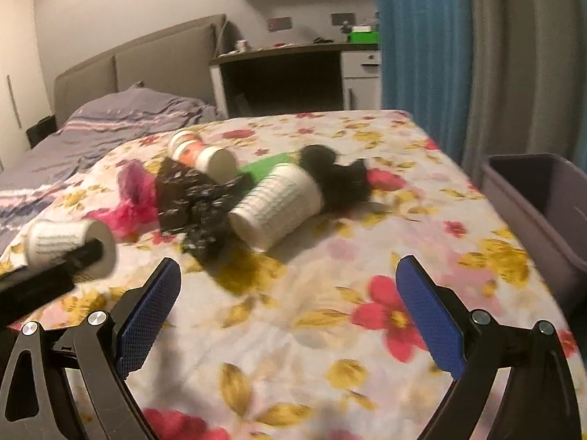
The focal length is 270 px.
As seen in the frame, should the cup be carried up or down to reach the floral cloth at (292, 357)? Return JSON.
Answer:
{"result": "down"}
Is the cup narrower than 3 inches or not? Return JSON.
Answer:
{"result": true}
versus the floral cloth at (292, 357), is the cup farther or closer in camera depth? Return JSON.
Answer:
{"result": "farther"}
